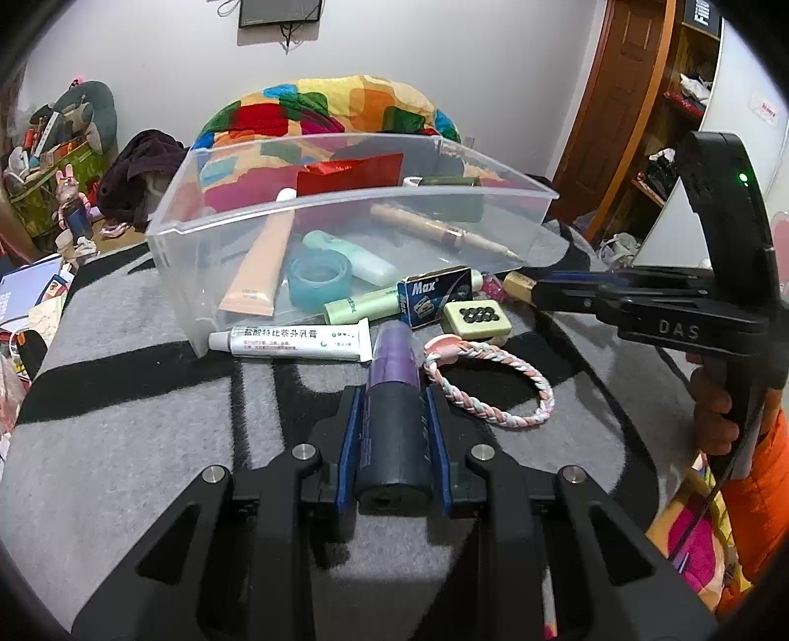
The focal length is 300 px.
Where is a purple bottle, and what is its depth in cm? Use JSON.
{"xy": [395, 473], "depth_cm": 8.1}
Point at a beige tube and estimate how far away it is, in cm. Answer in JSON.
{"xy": [250, 292], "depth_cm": 13.6}
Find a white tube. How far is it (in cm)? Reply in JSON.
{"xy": [294, 341], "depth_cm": 14.2}
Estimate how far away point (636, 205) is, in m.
1.14
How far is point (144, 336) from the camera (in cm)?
13.7
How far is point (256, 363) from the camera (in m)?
0.14
